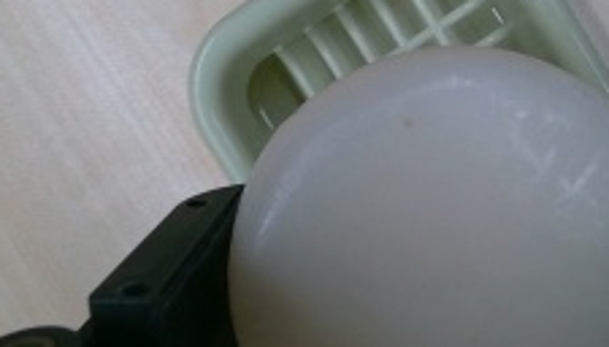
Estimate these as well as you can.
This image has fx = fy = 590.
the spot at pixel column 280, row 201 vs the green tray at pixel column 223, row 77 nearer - the spot at pixel column 280, row 201
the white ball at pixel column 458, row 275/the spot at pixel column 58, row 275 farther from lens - the spot at pixel column 58, row 275
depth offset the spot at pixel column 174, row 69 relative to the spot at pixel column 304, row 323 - 9.4 centimetres
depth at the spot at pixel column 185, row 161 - 17.4 centimetres
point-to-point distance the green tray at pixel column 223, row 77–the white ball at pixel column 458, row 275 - 8.2 centimetres
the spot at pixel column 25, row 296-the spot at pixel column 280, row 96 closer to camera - the spot at pixel column 280, row 96
